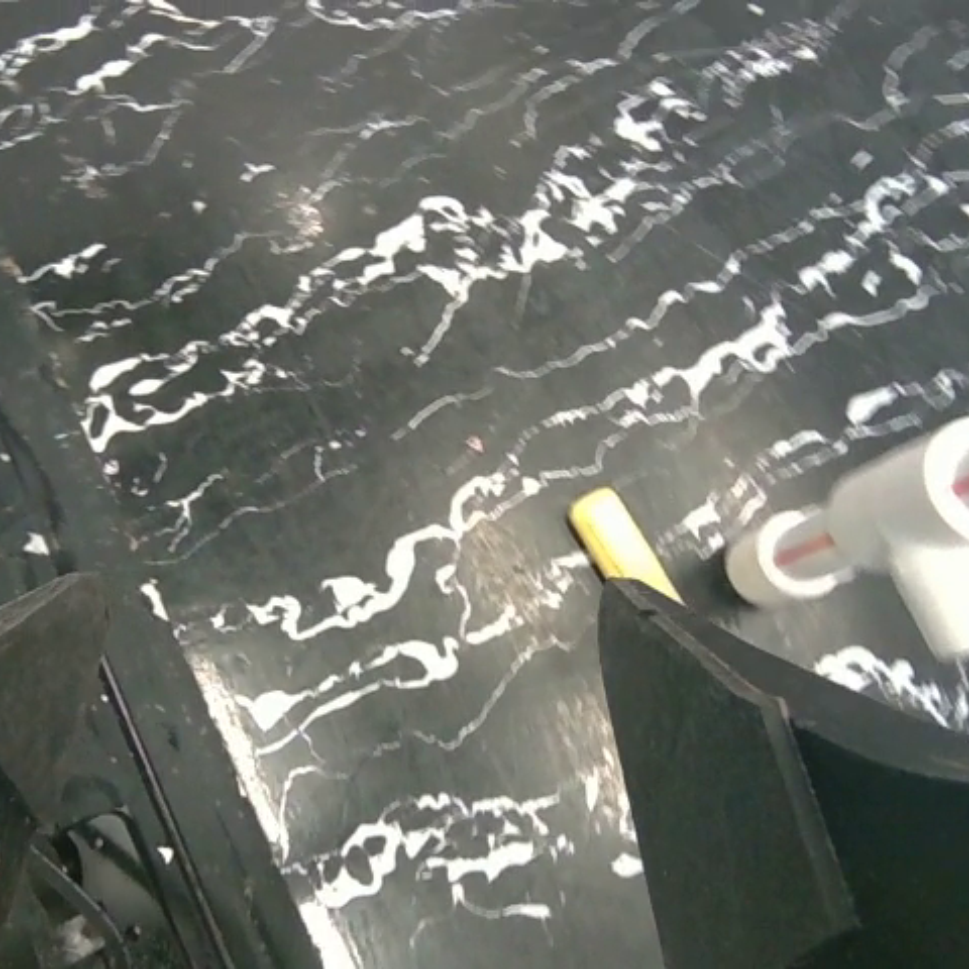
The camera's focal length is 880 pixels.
- Which direction and how far sideways to align the fingertips with the yellow marker in centimetres? A rough figure will do. Reply in plain English.
- I'd say 10 centimetres to the right.
- What forward advance puts the fingertips level with the yellow marker in centimetres? A rough figure will do. Reply in plain English.
- 16 centimetres in the pointing direction.
